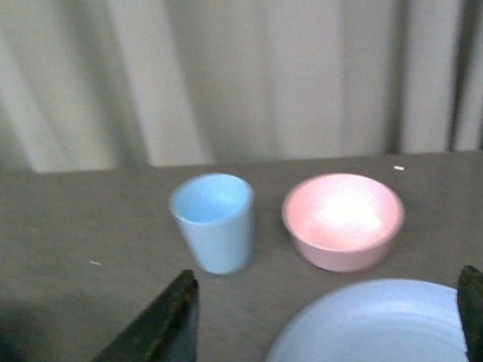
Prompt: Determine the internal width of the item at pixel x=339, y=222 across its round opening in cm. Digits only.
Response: 11.4

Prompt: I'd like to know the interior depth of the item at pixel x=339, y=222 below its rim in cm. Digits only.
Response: 4.2

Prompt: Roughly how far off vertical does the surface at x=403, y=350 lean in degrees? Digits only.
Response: 88

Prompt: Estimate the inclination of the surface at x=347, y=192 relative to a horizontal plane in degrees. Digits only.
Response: 56

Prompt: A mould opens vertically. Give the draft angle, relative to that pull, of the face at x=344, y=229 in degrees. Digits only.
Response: 87

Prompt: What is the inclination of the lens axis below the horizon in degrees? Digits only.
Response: 35

